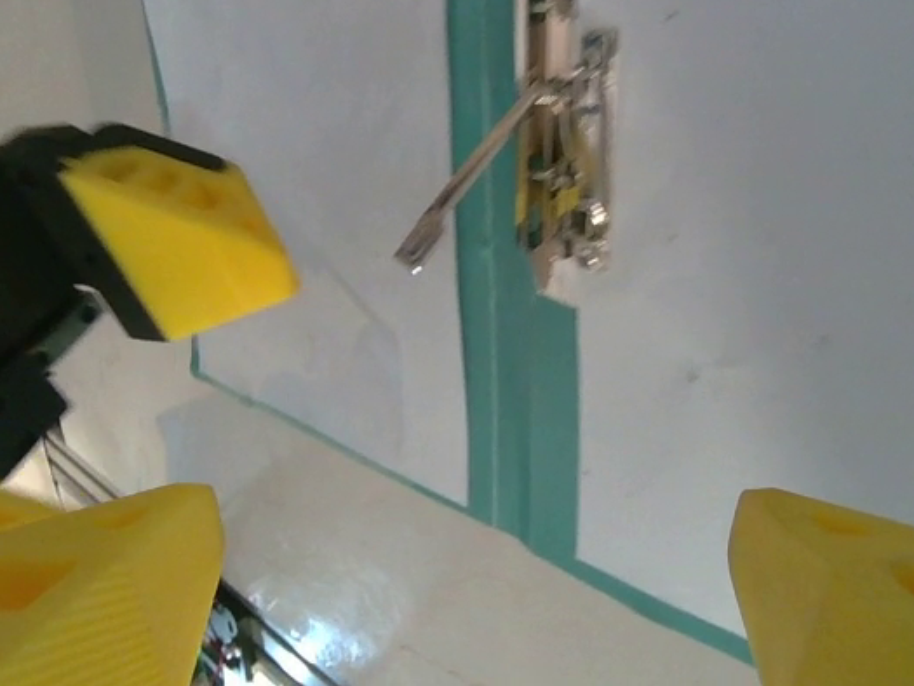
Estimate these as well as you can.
The distance from the fingertips to the metal clip is 0.13 metres.
